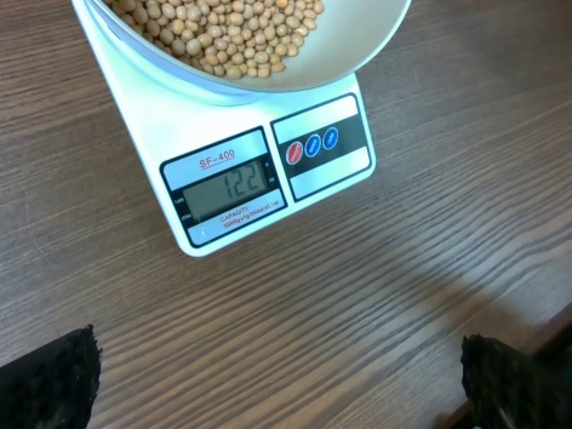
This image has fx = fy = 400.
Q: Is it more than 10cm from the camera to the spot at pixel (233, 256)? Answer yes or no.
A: Yes
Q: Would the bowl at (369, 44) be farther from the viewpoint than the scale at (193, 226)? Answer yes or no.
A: No
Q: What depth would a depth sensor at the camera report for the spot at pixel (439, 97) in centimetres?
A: 32.7cm
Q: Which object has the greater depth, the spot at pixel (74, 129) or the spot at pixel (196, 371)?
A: The spot at pixel (196, 371)
